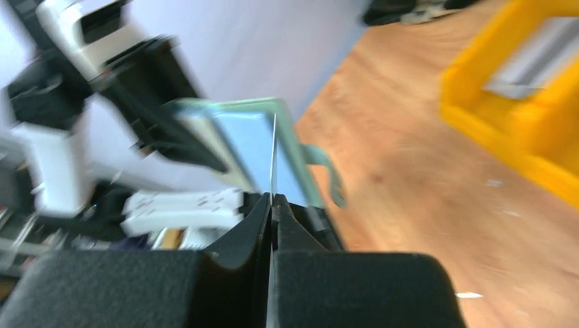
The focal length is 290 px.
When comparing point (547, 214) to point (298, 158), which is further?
point (547, 214)

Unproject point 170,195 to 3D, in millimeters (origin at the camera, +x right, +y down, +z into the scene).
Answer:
(-208, 60, 523)

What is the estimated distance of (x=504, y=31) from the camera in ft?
1.14

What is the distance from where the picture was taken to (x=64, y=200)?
43.6 cm

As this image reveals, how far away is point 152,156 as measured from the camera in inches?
30.62

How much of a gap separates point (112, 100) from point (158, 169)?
1.911ft

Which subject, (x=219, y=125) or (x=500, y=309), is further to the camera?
(x=500, y=309)

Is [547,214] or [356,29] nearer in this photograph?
[547,214]

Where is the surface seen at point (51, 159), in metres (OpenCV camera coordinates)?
(-0.305, -0.003, 0.377)

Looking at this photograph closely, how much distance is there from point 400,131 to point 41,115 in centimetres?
49.1

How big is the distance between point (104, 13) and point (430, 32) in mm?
513

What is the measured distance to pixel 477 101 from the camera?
15.49 inches

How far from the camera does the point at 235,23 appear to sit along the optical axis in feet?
2.13

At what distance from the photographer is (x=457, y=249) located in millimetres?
353

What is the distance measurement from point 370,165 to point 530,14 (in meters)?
0.29

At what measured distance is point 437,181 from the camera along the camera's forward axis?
0.41 metres

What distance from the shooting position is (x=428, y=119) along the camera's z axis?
1.501ft
